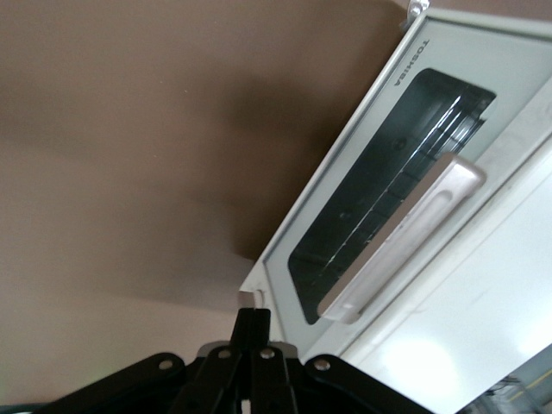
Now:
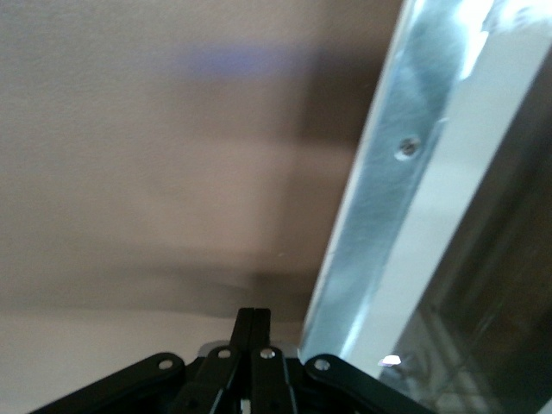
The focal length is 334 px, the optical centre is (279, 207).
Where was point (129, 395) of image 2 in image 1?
on the gripper
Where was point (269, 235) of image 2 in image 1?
[154, 66]
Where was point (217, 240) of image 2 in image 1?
[125, 61]
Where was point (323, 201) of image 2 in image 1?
[186, 55]
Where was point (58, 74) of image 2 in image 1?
out of view
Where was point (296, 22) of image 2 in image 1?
out of view
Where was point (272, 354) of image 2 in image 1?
on the gripper
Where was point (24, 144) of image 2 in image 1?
out of view
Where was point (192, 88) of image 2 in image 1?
out of view
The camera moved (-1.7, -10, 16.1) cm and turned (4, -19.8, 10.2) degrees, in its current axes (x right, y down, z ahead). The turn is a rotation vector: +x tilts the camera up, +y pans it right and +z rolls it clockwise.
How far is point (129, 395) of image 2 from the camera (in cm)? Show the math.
Match in image 1: it moves with the camera, so can't triangulate
Depth ~ 8.9 cm
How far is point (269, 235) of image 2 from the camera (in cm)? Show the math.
Match in image 1: (154, 66)
Lens distortion: small
With the camera's turn undone = (154, 66) rotated by (-4, 19.8, -10.2) degrees = (257, 114)
Disparity in y = 114 - 235 = -121 px
Pixels from centre = 114 - 207 = -93 px
Depth = (focal length * move down - pixels from centre * move ahead) / disparity = (334 * (-10) - (-93) * 16.1) / (-121) = (-3340 - (-1497.3)) / (-121) = -1842.7 / (-121) = 15.2 cm
